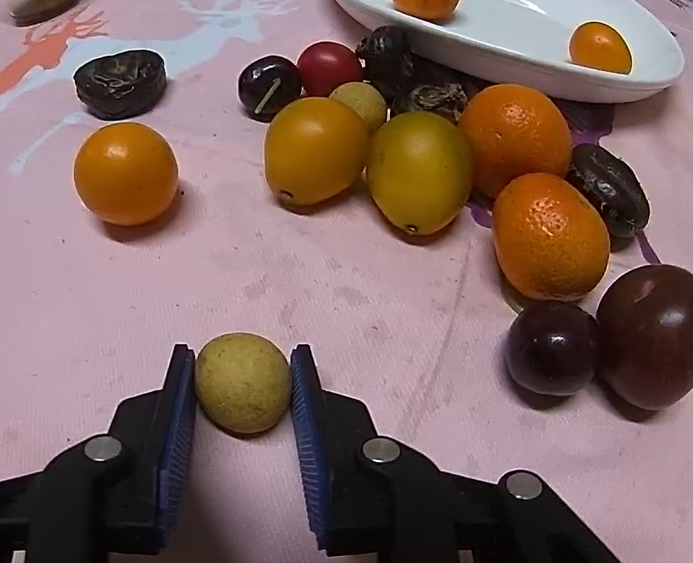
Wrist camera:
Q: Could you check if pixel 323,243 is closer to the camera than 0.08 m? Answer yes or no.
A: no
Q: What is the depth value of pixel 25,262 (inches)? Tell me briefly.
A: From the viewpoint of this photo, pixel 25,262 is 5.8 in away.
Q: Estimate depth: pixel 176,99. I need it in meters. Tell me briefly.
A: The depth of pixel 176,99 is 0.213 m.
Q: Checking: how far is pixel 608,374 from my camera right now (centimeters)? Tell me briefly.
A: The distance between the lens and pixel 608,374 is 12.5 cm.
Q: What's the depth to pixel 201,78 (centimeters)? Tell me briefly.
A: The distance between the lens and pixel 201,78 is 22.6 cm.
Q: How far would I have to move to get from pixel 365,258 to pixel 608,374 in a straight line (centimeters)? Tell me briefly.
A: The straight-line distance between pixel 365,258 and pixel 608,374 is 8.7 cm.
